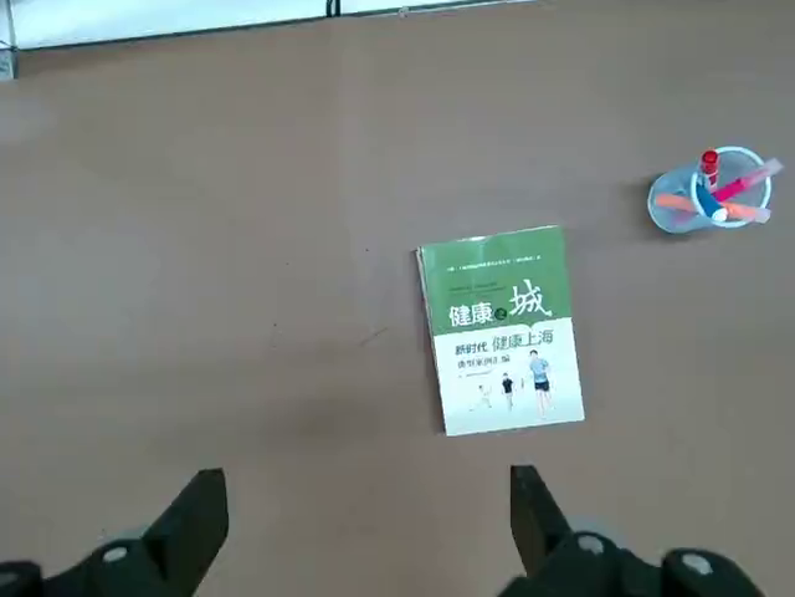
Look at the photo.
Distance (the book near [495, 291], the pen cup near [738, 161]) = 0.318 m
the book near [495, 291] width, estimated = 0.175 m
